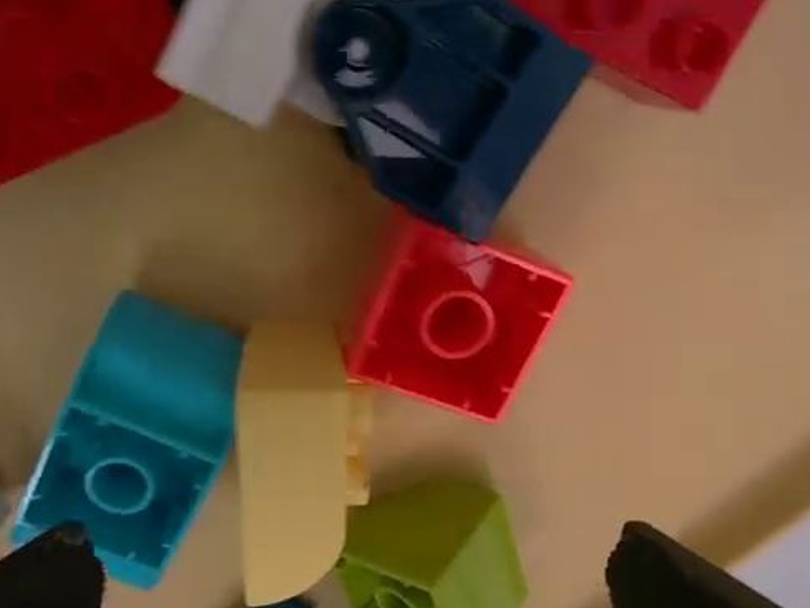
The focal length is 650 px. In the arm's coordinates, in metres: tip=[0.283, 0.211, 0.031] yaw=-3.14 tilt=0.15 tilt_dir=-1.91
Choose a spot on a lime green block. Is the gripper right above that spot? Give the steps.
Lime green block: pixel (444, 568)
Going straight down, the gripper lands at: (343, 468)
Gap right in the picture ≈ 0.022 m
Gap up in the picture ≈ -0.030 m
Picture right, in the arm's axes = (cos(yaw), sin(yaw)) = (cos(-3.14), sin(-3.14)) = (-1.000, -0.002)
Picture up, in the arm's axes = (-sin(yaw), cos(yaw)) = (0.002, -1.000)
Move = gap right × picture right + gap up × picture up = 0.022 × (-1.000, -0.002) + (-0.030) × (0.002, -1.000) = (-0.022, 0.030) m
Target = tip + move = (0.283, 0.211) + (-0.022, 0.030) = (0.261, 0.241) m
Length of the move = √((-0.022)² + 0.030²) = 0.037 m
Lined up (within 0.02 m)? 0.037 ≥ 0.02, so no
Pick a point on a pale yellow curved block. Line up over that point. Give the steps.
Pale yellow curved block: pixel (291, 459)
Going straight down, the gripper lands at: (343, 468)
Gap right in the picture ≈ -0.009 m
Gap up in the picture ≈ 0.002 m
Picture right, in the arm's axes = (cos(yaw), sin(yaw)) = (cos(-3.14), sin(-3.14)) = (-1.000, -0.002)
Picture up, in the arm's axes = (-sin(yaw), cos(yaw)) = (0.002, -1.000)
Move = gap right × picture right + gap up × picture up = -0.009 × (-1.000, -0.002) + 0.002 × (0.002, -1.000) = (0.009, -0.002) m
Target = tip + move = (0.283, 0.211) + (0.009, -0.002) = (0.292, 0.209) m
Length of the move = √(0.009² + (-0.002)²) = 0.009 m
Already lined up (within 0.02 m)? 0.009 < 0.02, so yes
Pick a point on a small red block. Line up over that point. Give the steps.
Small red block: pixel (460, 328)
Going straight down, the gripper lands at: (343, 468)
Gap right in the picture ≈ 0.024 m
Gap up in the picture ≈ 0.022 m
Picture right, in the arm's axes = (cos(yaw), sin(yaw)) = (cos(-3.14), sin(-3.14)) = (-1.000, -0.002)
Picture up, in the arm's axes = (-sin(yaw), cos(yaw)) = (0.002, -1.000)
Move = gap right × picture right + gap up × picture up = 0.024 × (-1.000, -0.002) + 0.022 × (0.002, -1.000) = (-0.024, -0.022) m
Target = tip + move = (0.283, 0.211) + (-0.024, -0.022) = (0.259, 0.189) m
Length of the move = √((-0.024)² + (-0.022)²) = 0.033 m
Already lined up (within 0.02 m)? 0.033 ≥ 0.02, so no
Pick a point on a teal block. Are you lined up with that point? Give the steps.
Teal block: pixel (128, 441)
Going straight down, the gripper lands at: (343, 468)
Gap right in the picture ≈ -0.042 m
Gap up in the picture ≈ -0.001 m
Picture right, in the arm's axes = (cos(yaw), sin(yaw)) = (cos(-3.14), sin(-3.14)) = (-1.000, -0.002)
Picture up, in the arm's axes = (-sin(yaw), cos(yaw)) = (0.002, -1.000)
Move = gap right × picture right + gap up × picture up = -0.042 × (-1.000, -0.002) + (-0.001) × (0.002, -1.000) = (0.042, 0.001) m
Target = tip + move = (0.283, 0.211) + (0.042, 0.001) = (0.325, 0.212) m
Length of the move = √(0.042² + 0.001²) = 0.042 m
Lined up (within 0.02 m)? 0.042 ≥ 0.02, so no
